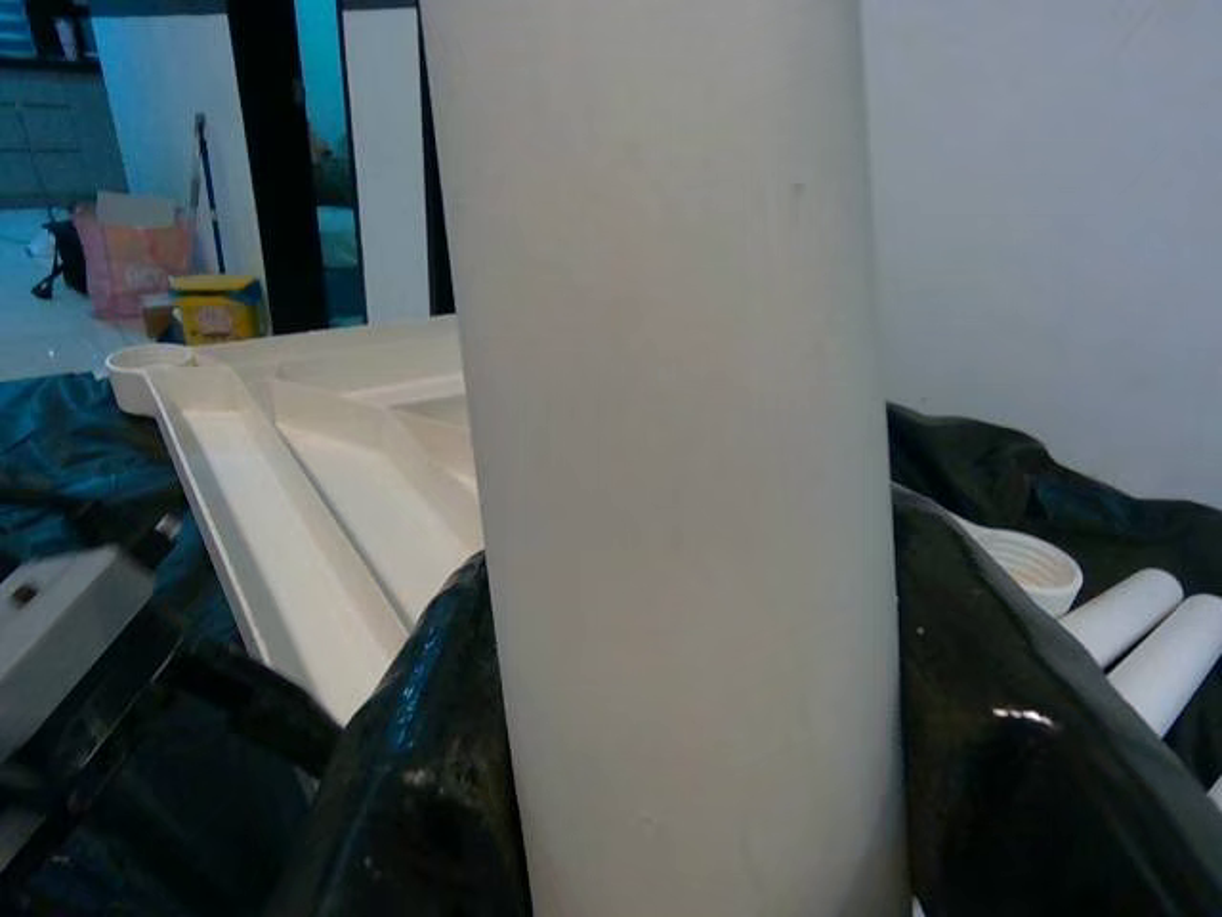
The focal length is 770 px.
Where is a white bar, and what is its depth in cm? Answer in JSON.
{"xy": [655, 161], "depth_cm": 5.5}
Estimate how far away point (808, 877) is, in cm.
6.0
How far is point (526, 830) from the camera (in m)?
0.06
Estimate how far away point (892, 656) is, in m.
0.06
